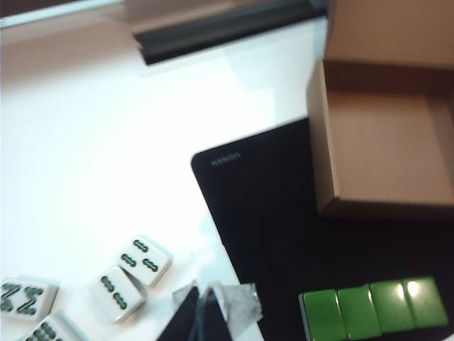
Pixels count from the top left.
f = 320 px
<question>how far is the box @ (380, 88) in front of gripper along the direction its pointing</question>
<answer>367 mm.</answer>
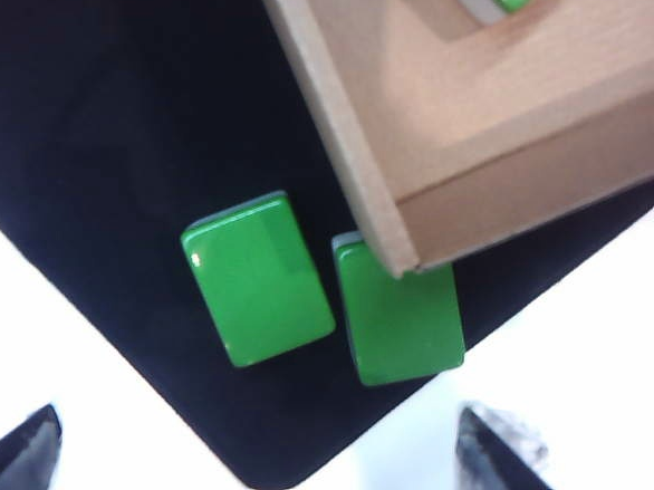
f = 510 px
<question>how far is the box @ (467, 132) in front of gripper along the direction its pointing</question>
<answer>94 mm.</answer>
